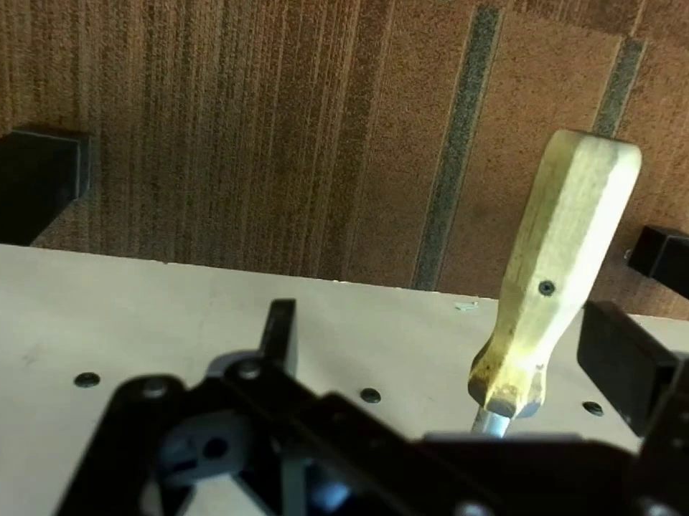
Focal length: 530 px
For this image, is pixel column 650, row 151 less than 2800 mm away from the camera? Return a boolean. true
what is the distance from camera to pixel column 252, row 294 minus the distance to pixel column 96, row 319 ~78 mm
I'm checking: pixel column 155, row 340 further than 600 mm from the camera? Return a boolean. false
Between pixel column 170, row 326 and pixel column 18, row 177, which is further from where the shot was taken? pixel column 18, row 177
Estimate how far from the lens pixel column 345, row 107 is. ~991 mm
